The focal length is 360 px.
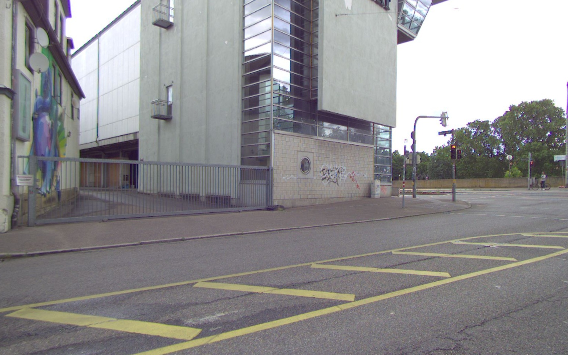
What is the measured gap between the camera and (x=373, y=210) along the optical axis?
52.2ft

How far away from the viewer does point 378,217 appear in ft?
44.9

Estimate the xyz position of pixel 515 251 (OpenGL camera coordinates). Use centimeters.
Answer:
(449, -138, -716)

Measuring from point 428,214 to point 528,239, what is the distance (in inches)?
230

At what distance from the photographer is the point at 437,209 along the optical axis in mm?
16256

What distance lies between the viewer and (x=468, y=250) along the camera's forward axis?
7165 millimetres

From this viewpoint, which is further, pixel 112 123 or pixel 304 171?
pixel 112 123

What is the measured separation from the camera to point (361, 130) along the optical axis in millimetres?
23414

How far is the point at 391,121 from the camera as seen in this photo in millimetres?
24149

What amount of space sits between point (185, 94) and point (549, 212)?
1949 cm

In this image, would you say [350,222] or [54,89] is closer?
[350,222]

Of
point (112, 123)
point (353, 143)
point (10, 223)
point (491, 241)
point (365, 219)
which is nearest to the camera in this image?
point (491, 241)

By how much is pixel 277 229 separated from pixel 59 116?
44.0ft

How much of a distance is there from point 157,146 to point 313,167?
39.1ft

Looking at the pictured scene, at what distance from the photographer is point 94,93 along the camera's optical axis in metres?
38.4

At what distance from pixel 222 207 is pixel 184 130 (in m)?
9.26

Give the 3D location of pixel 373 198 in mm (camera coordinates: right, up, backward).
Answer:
(5141, -1162, -20838)

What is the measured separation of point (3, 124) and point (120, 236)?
442cm

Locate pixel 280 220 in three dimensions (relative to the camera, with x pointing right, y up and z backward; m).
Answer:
(-0.13, -1.42, -12.24)

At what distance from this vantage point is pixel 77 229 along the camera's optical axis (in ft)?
31.7

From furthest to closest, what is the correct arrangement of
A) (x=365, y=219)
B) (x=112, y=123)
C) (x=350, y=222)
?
(x=112, y=123)
(x=365, y=219)
(x=350, y=222)

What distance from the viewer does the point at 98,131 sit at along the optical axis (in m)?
37.3

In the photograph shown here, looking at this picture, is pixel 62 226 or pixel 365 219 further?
pixel 365 219
